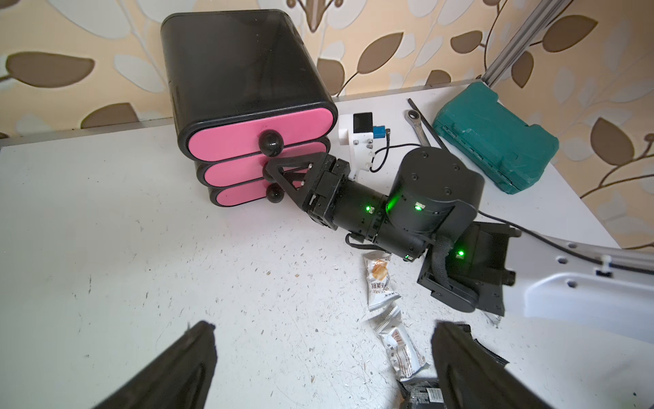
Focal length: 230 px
Question: Identify whether the end effector should move up or down in the wrist image to point at the white packet seen at 407,360.
Answer: down

Question: Give the horizontal offset in the image from the fingertips to the white packet seen at 407,360. (in meters) Roughly is fine.
Answer: 0.12 m to the right

Question: Along the approach vector, what's the offset from the TCP to the white packet seen at 407,360 in meters? Roughly is fine.
Answer: about 0.14 m

